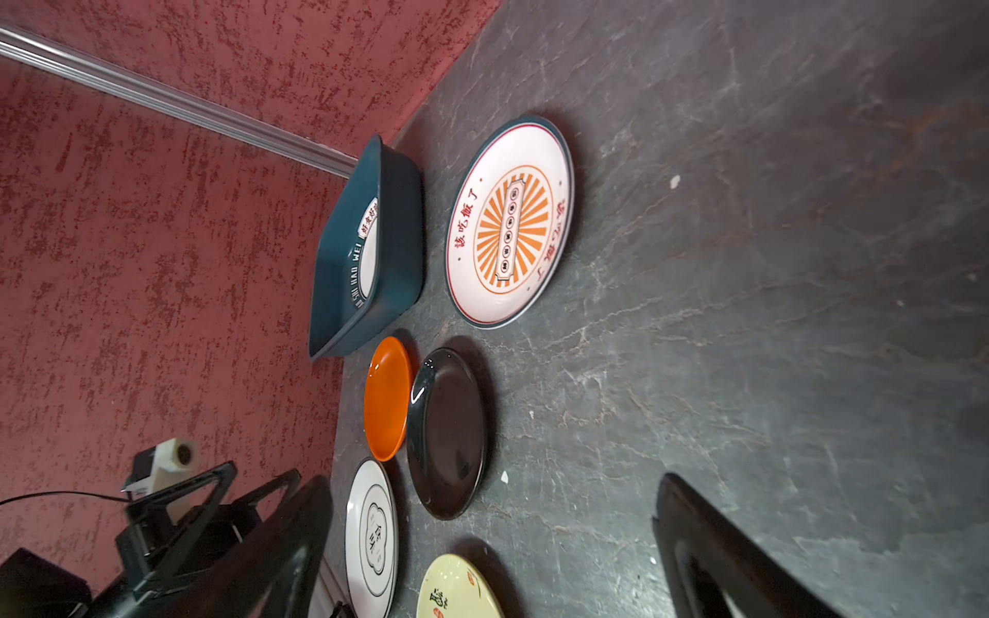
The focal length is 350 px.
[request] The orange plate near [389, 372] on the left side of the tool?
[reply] yes
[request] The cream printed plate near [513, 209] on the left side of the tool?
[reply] no
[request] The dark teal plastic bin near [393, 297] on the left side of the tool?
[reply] yes
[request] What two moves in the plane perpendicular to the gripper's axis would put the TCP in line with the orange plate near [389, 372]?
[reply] left: 0.134 m / down: 0.216 m
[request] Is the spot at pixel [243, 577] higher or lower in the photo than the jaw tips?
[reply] lower
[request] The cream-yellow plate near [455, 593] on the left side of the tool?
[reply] yes
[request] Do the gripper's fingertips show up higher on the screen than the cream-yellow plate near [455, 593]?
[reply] yes
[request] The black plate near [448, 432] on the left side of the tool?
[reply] yes
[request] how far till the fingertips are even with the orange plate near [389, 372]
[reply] roughly 0.333 m
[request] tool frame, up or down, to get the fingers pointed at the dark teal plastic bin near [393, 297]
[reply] down
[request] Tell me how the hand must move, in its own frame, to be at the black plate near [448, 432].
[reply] left: 0.038 m / down: 0.188 m / forward: 0.202 m
